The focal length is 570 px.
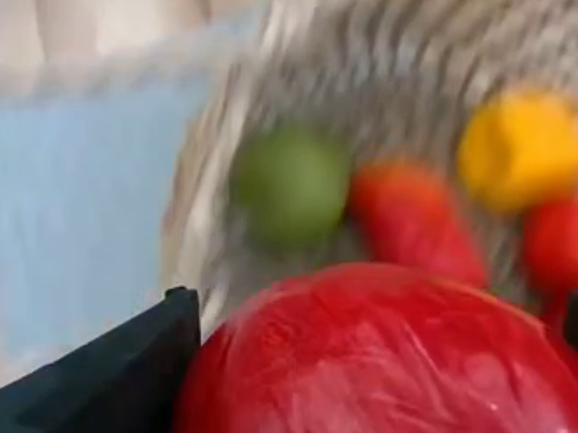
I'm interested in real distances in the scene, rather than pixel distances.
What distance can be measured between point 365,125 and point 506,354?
0.356m

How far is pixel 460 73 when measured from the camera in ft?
1.380

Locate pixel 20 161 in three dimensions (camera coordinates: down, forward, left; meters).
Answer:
(-0.040, 0.427, 0.192)

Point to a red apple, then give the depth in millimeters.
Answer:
(404, 405), 71 millimeters

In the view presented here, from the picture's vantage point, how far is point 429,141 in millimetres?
416

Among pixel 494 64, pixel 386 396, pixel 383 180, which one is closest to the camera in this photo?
pixel 386 396

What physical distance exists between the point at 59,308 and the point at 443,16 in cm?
31.5

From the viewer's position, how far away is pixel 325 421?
7.1 centimetres

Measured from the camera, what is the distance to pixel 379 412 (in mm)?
71

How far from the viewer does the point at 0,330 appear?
14.98 inches

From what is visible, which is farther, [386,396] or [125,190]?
[125,190]

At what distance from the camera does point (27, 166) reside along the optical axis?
16.75 inches

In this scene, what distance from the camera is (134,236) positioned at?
1.330 feet

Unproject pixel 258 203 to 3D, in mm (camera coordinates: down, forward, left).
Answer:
(-8, 350, 18)

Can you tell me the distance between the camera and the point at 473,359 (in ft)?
0.243

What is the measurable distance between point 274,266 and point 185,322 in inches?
11.07

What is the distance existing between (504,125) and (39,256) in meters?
0.318

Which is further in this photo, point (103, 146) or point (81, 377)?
point (103, 146)
